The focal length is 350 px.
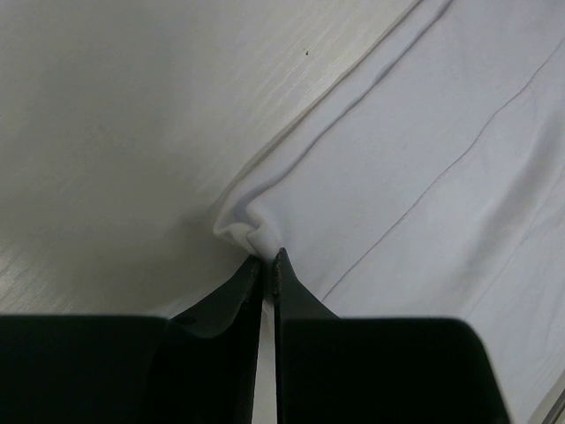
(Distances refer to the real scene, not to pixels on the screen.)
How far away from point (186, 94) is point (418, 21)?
0.112 metres

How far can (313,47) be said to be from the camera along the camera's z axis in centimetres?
13.7

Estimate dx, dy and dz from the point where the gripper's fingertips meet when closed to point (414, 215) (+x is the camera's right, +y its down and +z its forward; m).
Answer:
(0.077, -0.017, 0.037)

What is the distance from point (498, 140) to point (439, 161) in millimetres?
49

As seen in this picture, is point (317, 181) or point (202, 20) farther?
point (317, 181)

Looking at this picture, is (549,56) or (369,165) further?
(549,56)

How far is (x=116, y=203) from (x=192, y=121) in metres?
0.039

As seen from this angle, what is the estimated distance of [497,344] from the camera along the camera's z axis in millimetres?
264

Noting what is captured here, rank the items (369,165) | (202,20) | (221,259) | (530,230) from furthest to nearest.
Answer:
(530,230)
(369,165)
(221,259)
(202,20)

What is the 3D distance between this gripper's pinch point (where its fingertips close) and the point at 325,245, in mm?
30

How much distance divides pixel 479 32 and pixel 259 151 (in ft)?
0.437

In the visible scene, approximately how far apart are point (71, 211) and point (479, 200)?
21.1cm

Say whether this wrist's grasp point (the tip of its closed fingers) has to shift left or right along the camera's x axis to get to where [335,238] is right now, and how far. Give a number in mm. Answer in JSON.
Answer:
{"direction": "right", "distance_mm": 31}

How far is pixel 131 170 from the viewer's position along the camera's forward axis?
0.119 m

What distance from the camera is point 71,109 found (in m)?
0.106

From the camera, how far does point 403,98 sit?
163 millimetres

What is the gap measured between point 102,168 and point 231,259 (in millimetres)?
60

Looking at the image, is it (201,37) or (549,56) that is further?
(549,56)

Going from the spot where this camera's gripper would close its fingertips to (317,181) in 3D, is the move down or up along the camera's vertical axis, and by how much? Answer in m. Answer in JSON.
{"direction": "up", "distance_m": 0.031}

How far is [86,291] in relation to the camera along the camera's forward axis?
0.122 meters

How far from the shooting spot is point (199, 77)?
0.121m

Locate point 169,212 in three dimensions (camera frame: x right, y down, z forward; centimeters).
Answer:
(-4.2, -0.1, 12.8)

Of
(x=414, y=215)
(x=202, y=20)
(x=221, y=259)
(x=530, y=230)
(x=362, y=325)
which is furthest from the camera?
(x=530, y=230)

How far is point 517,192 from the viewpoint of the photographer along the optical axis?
0.724 ft

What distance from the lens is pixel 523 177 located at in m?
0.220

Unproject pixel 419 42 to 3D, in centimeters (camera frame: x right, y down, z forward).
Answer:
(6.4, -8.0, 15.9)

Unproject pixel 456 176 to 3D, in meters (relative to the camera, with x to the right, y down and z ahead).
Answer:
(0.098, -0.022, 0.194)
